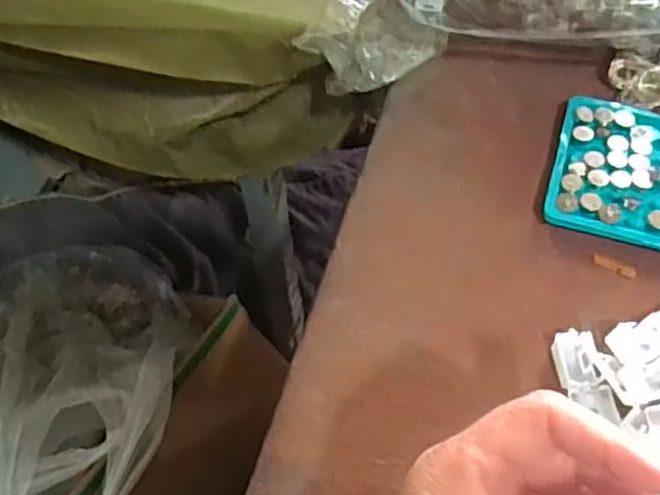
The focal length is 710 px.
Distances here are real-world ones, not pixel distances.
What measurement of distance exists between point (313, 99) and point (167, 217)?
38.5 cm

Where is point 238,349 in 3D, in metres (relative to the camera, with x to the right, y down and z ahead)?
(-0.082, 0.092, 0.641)

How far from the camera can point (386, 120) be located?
1.476 ft

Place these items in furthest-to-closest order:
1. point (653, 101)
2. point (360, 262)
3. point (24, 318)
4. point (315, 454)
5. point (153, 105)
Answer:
point (24, 318) > point (153, 105) > point (653, 101) > point (360, 262) > point (315, 454)

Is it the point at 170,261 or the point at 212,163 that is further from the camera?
the point at 170,261

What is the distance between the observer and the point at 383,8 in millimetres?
492

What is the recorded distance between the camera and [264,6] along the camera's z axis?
17.85 inches

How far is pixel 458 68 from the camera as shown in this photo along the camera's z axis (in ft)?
1.581

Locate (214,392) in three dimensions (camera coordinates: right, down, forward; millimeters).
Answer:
(-101, 127, 625)

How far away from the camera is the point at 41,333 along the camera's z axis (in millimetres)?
663

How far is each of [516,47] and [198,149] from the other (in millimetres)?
261

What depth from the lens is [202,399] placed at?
617 mm

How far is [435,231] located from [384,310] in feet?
0.196

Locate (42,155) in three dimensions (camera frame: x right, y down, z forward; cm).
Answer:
(-45.6, -14.5, 113.3)

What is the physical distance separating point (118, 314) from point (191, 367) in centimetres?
15.0

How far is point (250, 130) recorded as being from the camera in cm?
55.3

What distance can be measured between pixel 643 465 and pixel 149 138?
466 millimetres

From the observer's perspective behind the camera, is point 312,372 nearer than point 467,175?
Yes

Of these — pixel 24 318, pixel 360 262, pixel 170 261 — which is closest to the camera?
pixel 360 262

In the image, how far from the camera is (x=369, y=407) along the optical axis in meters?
0.340

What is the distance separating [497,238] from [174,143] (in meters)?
0.288

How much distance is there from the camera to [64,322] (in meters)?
0.685
